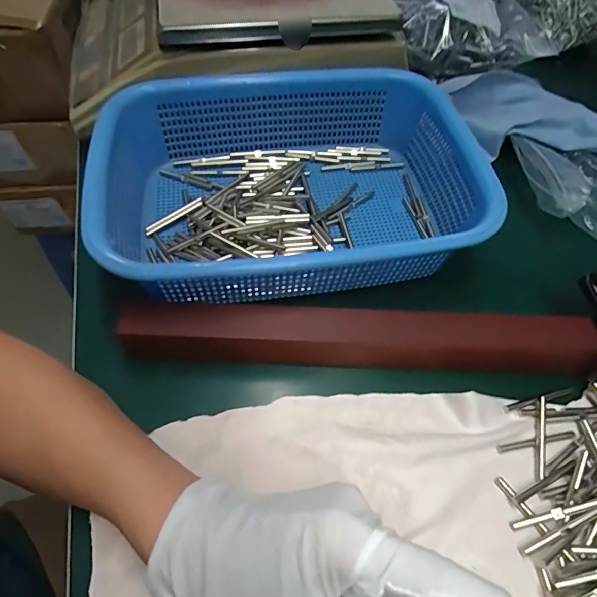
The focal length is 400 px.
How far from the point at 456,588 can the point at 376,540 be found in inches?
1.15

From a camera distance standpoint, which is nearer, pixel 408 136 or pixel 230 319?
pixel 230 319

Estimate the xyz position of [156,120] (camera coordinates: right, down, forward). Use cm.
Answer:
(-12.1, -15.2, 34.3)

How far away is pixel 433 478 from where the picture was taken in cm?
24.8

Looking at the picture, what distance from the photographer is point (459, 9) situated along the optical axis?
40.1 centimetres

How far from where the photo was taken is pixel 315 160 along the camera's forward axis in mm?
391

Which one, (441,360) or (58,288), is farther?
(58,288)

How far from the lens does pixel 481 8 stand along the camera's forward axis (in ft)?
1.369

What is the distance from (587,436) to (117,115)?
0.413 meters

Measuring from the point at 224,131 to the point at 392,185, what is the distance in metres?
0.165

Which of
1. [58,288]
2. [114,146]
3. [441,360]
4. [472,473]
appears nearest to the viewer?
[472,473]

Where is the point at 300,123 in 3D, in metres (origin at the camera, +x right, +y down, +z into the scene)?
(0.002, -0.166, 0.382)

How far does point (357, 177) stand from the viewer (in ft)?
1.253

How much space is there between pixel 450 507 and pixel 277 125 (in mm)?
339

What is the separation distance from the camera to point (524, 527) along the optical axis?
235 millimetres

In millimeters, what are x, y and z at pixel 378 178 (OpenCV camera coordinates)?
(77, -114, 383)

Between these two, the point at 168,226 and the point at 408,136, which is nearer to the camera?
the point at 168,226

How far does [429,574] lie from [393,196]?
0.304 meters

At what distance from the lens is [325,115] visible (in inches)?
14.91

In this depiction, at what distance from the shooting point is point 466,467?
252 millimetres

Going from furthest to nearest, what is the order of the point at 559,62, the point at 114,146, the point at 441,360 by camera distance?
the point at 559,62 > the point at 114,146 > the point at 441,360

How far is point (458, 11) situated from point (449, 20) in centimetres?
1.5

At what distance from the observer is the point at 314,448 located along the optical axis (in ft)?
0.828
